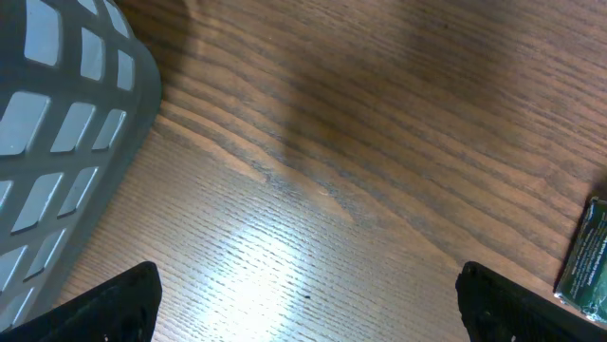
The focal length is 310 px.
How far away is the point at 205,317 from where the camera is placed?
205mm

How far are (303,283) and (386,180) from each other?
0.276 ft

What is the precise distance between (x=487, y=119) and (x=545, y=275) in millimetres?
100

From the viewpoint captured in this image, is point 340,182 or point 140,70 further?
point 340,182

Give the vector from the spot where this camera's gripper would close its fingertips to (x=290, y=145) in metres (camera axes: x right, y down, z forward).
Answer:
(-0.009, -0.050, 0.098)

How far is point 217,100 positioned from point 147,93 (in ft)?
0.132

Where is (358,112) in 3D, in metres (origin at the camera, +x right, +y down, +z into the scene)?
(0.032, -0.036, 0.188)

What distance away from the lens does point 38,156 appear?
0.382 ft

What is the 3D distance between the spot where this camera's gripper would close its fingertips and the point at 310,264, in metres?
0.104

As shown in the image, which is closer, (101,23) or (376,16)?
(101,23)

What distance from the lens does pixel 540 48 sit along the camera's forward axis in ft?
0.579

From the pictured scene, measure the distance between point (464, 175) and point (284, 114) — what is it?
0.116 meters

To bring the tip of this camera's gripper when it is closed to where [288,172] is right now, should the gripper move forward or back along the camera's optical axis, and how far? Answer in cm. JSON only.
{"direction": "forward", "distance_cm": 9.9}

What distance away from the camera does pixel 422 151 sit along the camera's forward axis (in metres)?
0.186

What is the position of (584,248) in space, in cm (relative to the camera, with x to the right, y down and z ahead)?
(15.9, 4.4, 17.5)

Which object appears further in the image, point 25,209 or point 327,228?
point 327,228

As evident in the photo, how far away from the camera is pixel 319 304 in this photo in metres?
0.197

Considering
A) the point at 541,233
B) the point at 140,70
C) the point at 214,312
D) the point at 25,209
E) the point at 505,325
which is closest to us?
the point at 505,325

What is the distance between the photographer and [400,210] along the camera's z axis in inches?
7.45

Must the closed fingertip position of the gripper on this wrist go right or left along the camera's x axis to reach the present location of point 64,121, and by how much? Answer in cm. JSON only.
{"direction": "left", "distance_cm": 9.4}

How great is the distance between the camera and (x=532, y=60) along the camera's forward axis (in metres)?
0.177

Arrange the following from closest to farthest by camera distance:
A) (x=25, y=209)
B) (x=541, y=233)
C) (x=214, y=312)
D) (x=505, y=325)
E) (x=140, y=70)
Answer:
(x=505, y=325), (x=25, y=209), (x=140, y=70), (x=541, y=233), (x=214, y=312)

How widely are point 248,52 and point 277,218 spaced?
106mm

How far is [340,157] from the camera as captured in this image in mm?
191

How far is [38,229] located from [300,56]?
6.49 inches

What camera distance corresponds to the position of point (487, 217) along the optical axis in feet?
0.605

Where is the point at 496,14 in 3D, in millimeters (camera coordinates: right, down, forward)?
(111, -91, 178)
